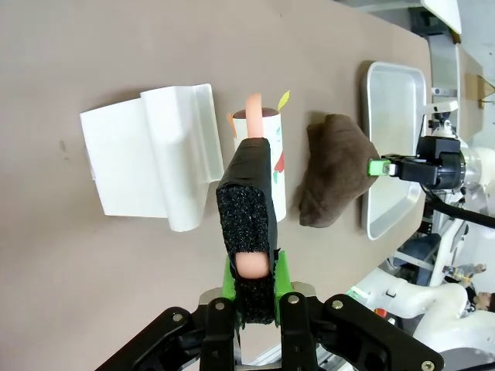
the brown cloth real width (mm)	90
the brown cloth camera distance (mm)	378
